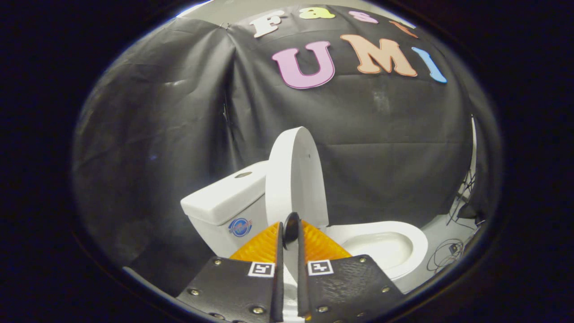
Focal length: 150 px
> Guess how far the tank seen at (x=226, y=199) is from the lens.
7.1 cm
> Please report how much more distance separates the camera from the point at (x=197, y=91) than from the round sticker seen at (x=240, y=226).
9.7 cm
> what depth is the point at (x=171, y=221) at
16.3 cm
